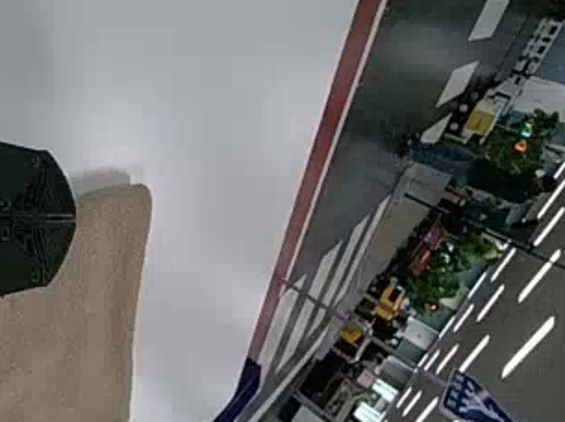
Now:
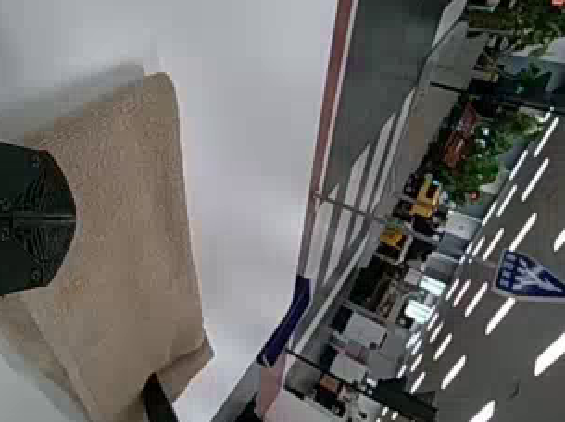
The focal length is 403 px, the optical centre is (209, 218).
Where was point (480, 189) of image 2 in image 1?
[440, 302]
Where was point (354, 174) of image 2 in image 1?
[323, 267]
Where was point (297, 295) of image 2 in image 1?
[245, 379]
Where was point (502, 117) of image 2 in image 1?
[467, 237]
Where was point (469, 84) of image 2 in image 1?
[439, 202]
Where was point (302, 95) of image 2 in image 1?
[275, 205]
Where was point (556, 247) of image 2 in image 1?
[504, 373]
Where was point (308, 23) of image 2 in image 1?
[288, 147]
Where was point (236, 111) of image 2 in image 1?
[208, 216]
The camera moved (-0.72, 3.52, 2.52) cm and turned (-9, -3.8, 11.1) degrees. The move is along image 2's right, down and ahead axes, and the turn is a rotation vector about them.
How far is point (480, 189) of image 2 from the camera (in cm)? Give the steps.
In image 1: (440, 302)
Lens distortion: small
Corrected for the turn = (440, 302) rotated by (9, 3.8, -11.1) degrees = (480, 190)
Parallax in y = 190 - 189 = 1 px, too small to triangulate
Depth by eye ≈ 900.1 cm
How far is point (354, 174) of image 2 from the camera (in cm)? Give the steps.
In image 1: (323, 267)
Lens distortion: small
Corrected for the turn = (323, 267) rotated by (9, 3.8, -11.1) degrees = (353, 178)
Parallax in y = 178 - 174 = 4 px, too small to triangulate
Depth by eye ≈ 454.3 cm
